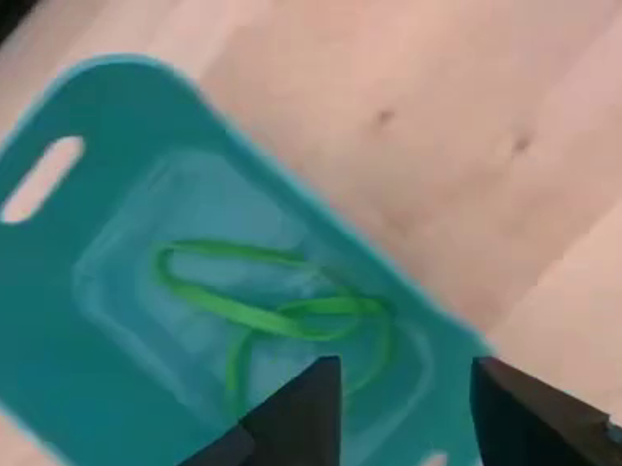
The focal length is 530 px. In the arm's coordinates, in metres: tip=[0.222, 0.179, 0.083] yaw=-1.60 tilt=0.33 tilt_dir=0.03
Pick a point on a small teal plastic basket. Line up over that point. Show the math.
Small teal plastic basket: pixel (15, 276)
Going straight down, the gripper lands at: (392, 343)
Offset right in the image ~ -0.123 m
Offset up in the image ~ 0.024 m
Image right, in the arm's axes = (cos(yaw), sin(yaw)) = (cos(-1.60), sin(-1.60)) = (-0.029, -1.000)
Image up, in the arm's axes = (-sin(yaw), cos(yaw)) = (1.000, -0.029)
Move = offset right * image right + offset up * image up = -0.123 * (-0.029, -1.000) + 0.024 * (1.000, -0.029) = (0.028, 0.122) m
Goal = tip + move = (0.222, 0.179) + (0.028, 0.122) = (0.250, 0.301) m
Distance to move = sqrt(0.028**2 + 0.122**2) = 0.125 m
Already lined up (within 0.02 m)? 0.125 >= 0.02, so no
